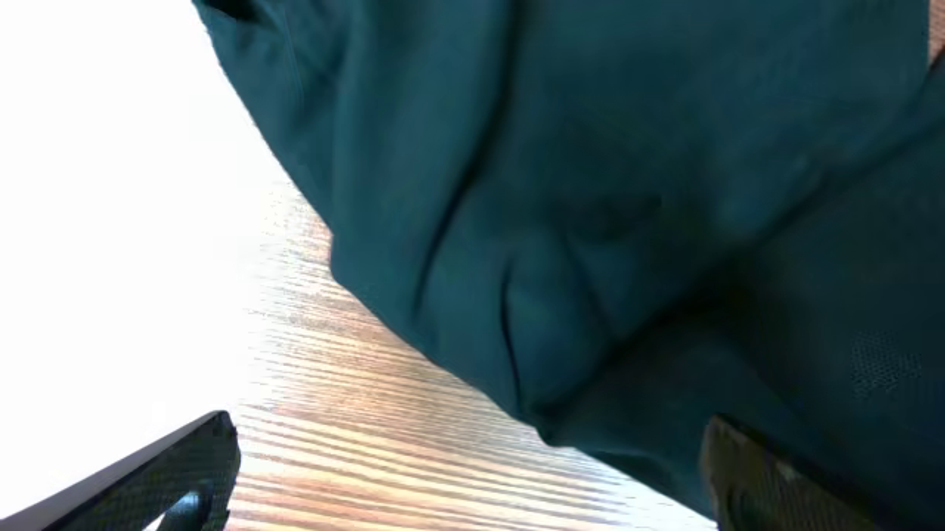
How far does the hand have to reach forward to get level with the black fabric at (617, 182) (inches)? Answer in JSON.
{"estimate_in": 3.8}
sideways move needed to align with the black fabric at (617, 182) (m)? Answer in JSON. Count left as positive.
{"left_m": -0.052}
